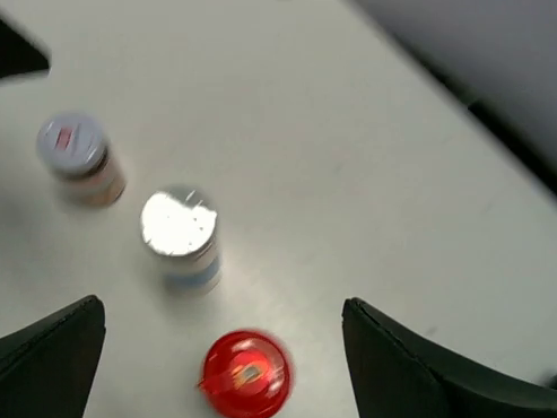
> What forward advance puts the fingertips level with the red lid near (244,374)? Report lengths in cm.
5.5 cm more.
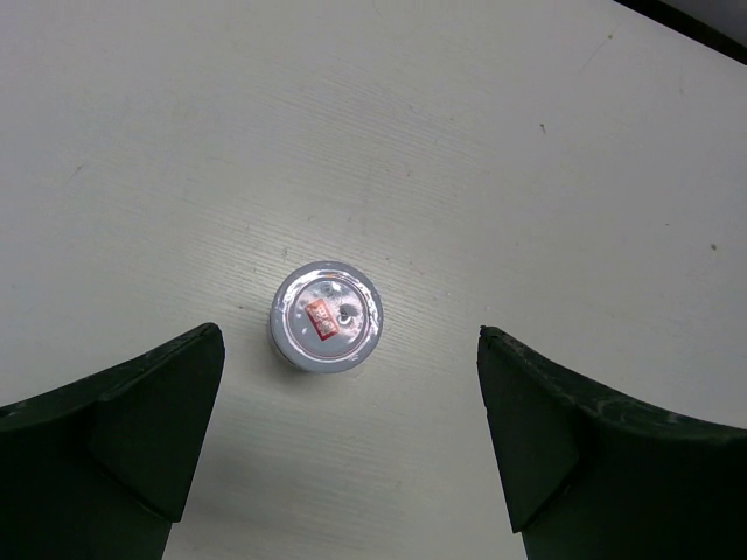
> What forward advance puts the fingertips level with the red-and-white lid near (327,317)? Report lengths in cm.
6.0 cm more.
